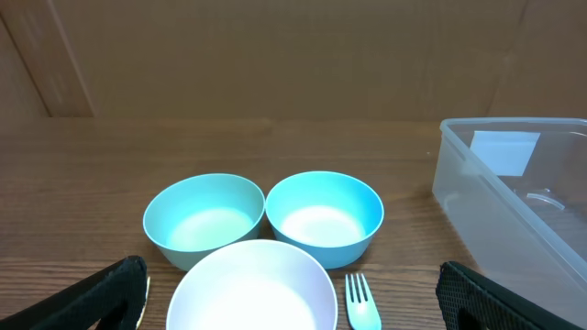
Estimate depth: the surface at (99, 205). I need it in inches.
14.8in

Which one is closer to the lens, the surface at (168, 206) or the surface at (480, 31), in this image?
the surface at (168, 206)

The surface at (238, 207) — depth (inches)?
14.0in

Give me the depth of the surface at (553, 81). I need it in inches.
21.9in

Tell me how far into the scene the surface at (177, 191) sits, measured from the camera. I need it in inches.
13.2in

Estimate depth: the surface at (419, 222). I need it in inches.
13.7in

